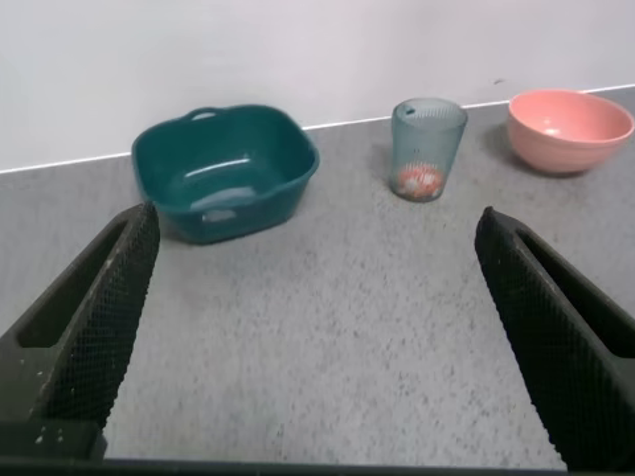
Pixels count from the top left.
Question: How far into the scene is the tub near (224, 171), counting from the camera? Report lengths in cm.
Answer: 60.4

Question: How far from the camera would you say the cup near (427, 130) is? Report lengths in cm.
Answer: 48.9

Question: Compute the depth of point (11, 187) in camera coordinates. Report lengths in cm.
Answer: 58.3

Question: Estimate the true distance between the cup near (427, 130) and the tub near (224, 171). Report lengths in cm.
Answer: 28.2

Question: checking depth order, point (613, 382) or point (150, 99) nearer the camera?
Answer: point (613, 382)

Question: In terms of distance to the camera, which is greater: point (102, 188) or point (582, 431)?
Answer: point (102, 188)

